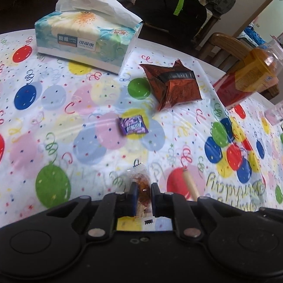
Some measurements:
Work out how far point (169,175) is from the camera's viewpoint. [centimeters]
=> Close to 21.5cm.
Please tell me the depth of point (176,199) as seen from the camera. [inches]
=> It's about 3.8in away.
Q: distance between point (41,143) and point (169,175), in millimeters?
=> approx 172mm
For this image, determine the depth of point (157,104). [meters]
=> Point (157,104) sits about 0.250m away.
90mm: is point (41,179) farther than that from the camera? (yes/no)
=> Yes
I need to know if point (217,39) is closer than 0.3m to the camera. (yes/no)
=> No
